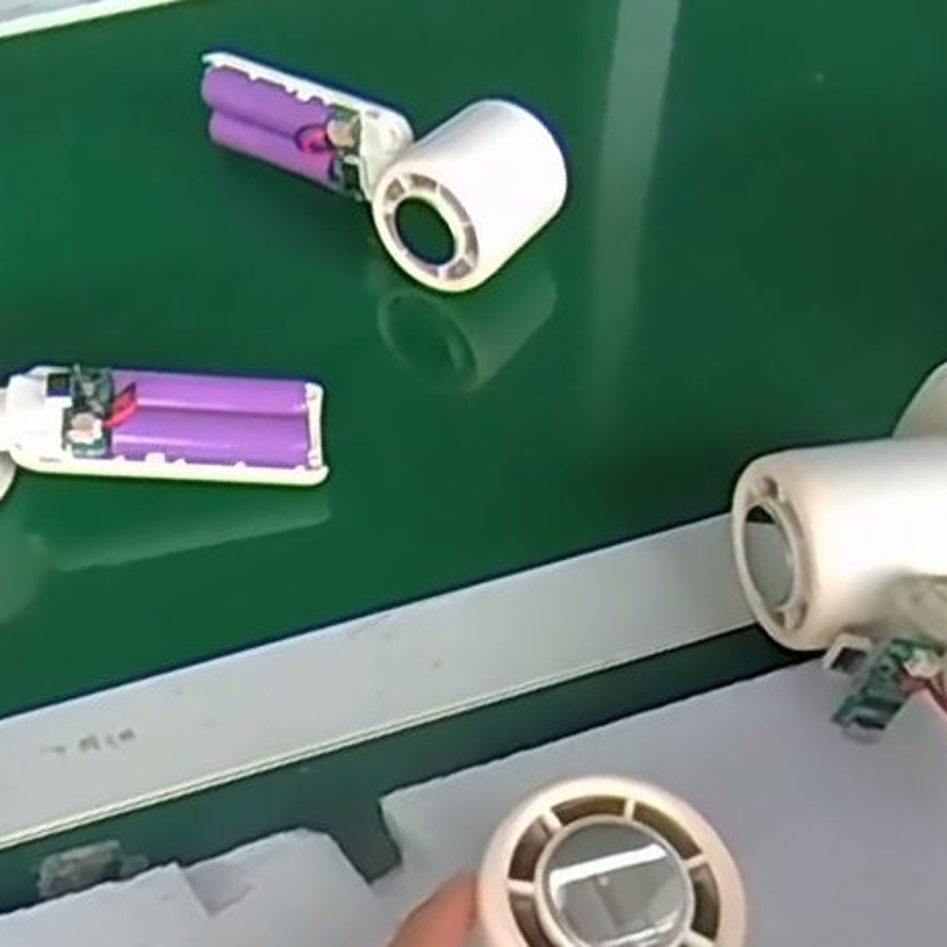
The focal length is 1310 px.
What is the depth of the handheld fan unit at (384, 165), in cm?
52.8
